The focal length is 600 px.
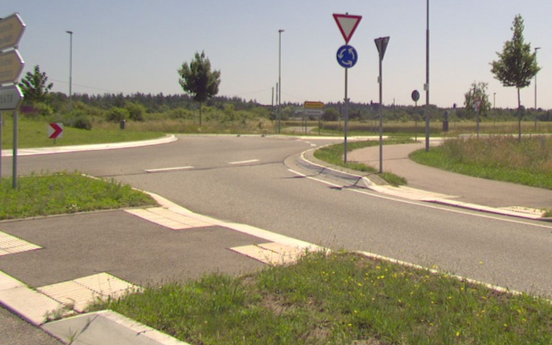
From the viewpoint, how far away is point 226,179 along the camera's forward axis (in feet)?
43.4

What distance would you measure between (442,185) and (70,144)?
1436cm

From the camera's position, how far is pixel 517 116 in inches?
928

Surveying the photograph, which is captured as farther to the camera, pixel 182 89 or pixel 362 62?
pixel 182 89

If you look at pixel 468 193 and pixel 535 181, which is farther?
pixel 535 181

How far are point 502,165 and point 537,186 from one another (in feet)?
9.82

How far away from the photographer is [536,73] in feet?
75.9

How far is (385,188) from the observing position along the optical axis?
11974 mm

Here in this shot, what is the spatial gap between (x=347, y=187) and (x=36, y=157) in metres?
11.4

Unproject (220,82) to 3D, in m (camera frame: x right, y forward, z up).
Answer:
(-4.80, 53.52, 7.79)

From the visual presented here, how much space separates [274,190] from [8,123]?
19399 mm

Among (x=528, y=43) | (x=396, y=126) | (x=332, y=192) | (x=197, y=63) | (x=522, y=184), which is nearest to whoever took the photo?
(x=332, y=192)

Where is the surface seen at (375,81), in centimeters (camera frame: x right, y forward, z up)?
(222, 1307, 196)

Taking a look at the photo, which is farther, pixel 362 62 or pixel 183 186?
pixel 362 62

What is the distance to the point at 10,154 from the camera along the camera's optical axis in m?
19.4

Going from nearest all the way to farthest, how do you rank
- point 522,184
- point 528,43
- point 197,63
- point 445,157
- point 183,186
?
point 183,186 → point 522,184 → point 445,157 → point 528,43 → point 197,63

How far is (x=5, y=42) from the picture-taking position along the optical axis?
10105 millimetres

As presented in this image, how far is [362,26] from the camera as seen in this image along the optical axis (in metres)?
15.0

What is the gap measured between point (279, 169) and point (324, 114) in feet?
72.4

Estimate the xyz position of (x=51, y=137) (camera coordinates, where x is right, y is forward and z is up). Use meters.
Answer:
(-8.61, 24.27, 1.38)

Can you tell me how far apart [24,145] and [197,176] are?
10006 millimetres

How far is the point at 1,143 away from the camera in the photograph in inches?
839

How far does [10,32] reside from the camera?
9635mm
